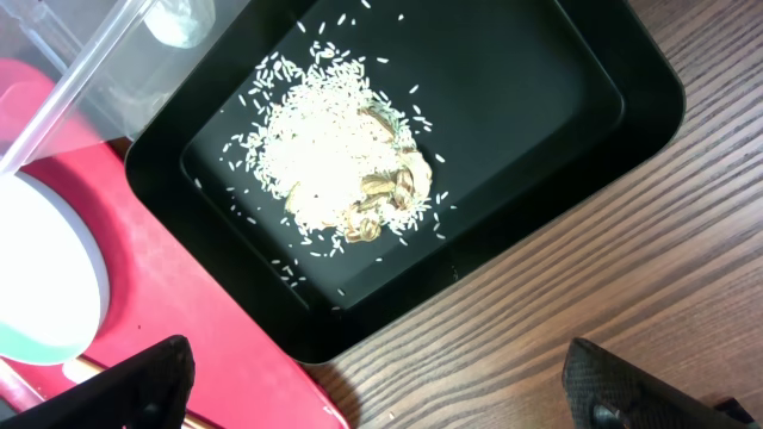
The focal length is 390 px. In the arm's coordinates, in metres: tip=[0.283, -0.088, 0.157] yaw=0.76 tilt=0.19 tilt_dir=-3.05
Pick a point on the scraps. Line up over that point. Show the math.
Scraps: at (340, 161)
Where the gripper would land: (417, 192)
Offset right in the image ≈ -0.049 m
Offset up in the image ≈ 0.019 m
Image right, in the arm's axes = (cos(yaw), sin(yaw)) = (cos(0.76), sin(0.76)) = (0.725, 0.689)
Image up, in the arm's axes = (-sin(yaw), cos(yaw)) = (-0.689, 0.725)
Move = offset right · image right + offset up · image up = -0.049 · (0.725, 0.689) + 0.019 · (-0.689, 0.725) = (-0.049, -0.020) m
Goal = tip + move = (0.283, -0.088) + (-0.049, -0.020) = (0.234, -0.108) m
Distance to move = √((-0.049)² + (-0.020)²) = 0.053 m
Lined up to begin with (within 0.02 m)? 0.053 ≥ 0.02, so no
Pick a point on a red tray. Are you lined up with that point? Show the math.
Red tray: at (179, 322)
Where the gripper would land: (417, 192)
Offset right in the image ≈ -0.196 m
Offset up in the image ≈ -0.124 m
Image right, in the arm's axes = (cos(yaw), sin(yaw)) = (cos(0.76), sin(0.76)) = (0.725, 0.689)
Image up, in the arm's axes = (-sin(yaw), cos(yaw)) = (-0.689, 0.725)
Move = offset right · image right + offset up · image up = -0.196 · (0.725, 0.689) + (-0.124) · (-0.689, 0.725) = (-0.057, -0.225) m
Goal = tip + move = (0.283, -0.088) + (-0.057, -0.225) = (0.226, -0.313) m
Distance to move = √((-0.057)² + (-0.225)²) = 0.232 m
Lined up (within 0.02 m)? 0.232 ≥ 0.02, so no
